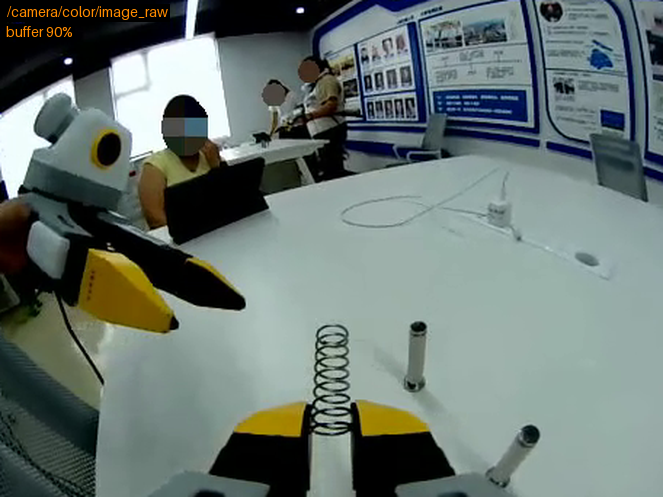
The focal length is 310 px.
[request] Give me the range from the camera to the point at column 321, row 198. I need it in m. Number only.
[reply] 0.72
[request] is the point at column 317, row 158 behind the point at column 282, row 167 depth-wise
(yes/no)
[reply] no
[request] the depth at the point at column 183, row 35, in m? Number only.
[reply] 3.27
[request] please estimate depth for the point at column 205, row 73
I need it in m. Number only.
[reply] 3.65
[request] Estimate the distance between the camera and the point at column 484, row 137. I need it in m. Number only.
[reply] 2.22
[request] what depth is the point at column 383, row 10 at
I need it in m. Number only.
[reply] 2.58
